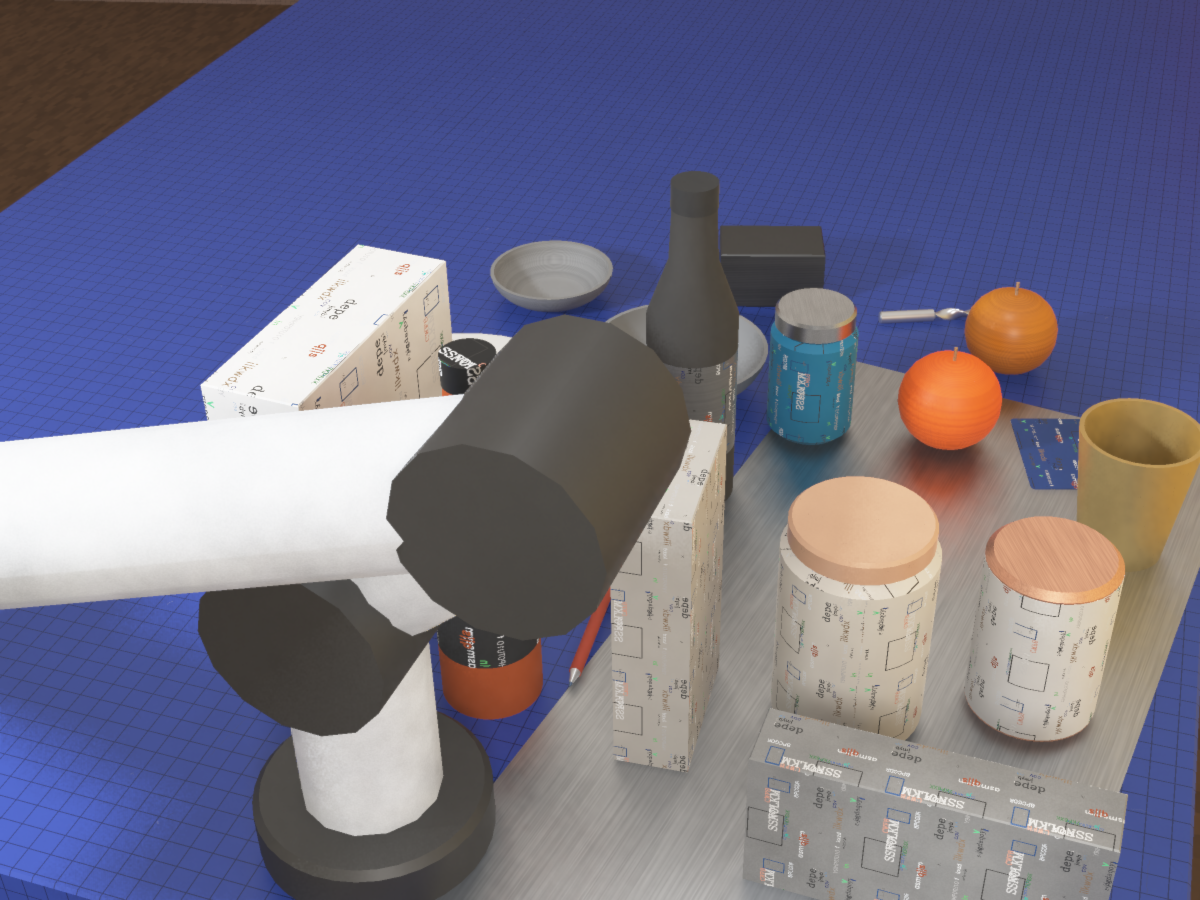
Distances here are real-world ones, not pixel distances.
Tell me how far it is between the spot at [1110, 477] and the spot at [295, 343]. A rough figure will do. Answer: Approximately 0.50 m.
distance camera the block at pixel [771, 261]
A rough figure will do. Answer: Approximately 1.28 m.
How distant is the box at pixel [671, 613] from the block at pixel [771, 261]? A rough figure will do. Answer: Approximately 0.53 m.
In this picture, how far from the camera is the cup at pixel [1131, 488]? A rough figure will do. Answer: Approximately 0.97 m.
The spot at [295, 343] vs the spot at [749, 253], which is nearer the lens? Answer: The spot at [295, 343].
